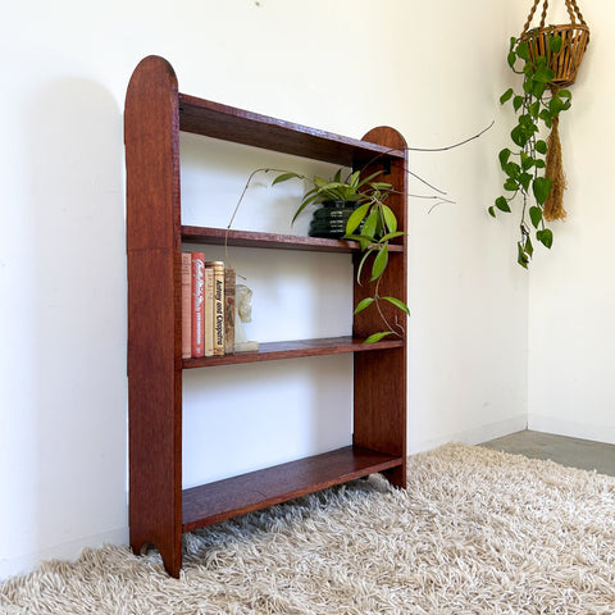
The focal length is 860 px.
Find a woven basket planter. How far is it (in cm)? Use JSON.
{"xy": [566, 50], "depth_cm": 252.8}
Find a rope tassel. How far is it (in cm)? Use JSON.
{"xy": [555, 176], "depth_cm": 262.2}
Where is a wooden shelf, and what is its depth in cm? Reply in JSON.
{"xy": [163, 314], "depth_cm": 161.5}
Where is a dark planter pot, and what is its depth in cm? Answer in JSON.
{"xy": [331, 219], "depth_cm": 195.5}
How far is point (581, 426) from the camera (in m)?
2.665
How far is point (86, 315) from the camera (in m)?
1.697
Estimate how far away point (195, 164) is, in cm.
184.8
